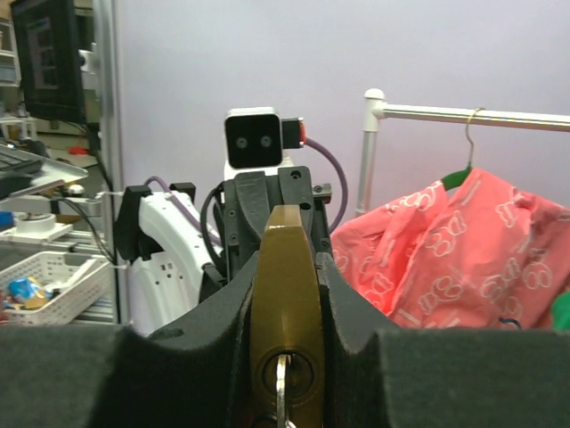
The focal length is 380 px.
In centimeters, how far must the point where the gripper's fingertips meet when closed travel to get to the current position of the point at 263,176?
11.8

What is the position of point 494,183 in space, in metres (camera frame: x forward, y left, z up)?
(0.502, -0.286, 0.042)

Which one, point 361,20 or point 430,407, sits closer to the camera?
point 430,407

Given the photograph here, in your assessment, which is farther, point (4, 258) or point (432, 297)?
point (4, 258)

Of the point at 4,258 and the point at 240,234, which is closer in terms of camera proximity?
the point at 240,234

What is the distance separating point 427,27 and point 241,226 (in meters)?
0.595

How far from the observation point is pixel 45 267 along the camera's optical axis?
1.068 m

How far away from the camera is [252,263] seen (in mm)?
129

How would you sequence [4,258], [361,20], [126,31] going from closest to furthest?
1. [361,20]
2. [126,31]
3. [4,258]

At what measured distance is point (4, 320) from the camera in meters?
0.755

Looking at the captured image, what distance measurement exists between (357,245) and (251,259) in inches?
15.89

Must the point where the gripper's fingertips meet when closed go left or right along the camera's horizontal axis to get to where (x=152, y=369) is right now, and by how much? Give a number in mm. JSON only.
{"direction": "left", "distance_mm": 20}

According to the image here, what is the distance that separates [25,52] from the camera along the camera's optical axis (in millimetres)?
707

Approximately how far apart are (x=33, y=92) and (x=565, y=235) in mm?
916

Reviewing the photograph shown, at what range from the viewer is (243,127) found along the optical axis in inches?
10.62

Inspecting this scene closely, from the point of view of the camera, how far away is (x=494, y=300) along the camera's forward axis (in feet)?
1.667

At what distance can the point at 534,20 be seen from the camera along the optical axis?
2.060 ft

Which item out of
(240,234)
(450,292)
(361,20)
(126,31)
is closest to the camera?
(240,234)

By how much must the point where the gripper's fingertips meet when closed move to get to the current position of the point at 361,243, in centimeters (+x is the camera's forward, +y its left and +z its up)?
(37.1, -10.0, -2.2)

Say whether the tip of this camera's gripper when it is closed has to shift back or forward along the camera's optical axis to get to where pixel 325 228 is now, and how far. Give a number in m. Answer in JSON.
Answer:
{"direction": "forward", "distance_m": 0.118}

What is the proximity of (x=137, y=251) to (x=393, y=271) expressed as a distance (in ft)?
1.136

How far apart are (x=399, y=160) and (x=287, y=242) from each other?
663 mm

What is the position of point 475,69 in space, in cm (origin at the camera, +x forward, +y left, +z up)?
(65.7, -33.9, 25.8)

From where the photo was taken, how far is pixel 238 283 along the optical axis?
109 mm

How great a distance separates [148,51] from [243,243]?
60.8 cm

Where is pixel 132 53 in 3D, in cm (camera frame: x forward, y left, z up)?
(71.1, 27.6, 29.2)

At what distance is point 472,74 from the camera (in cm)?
66.0
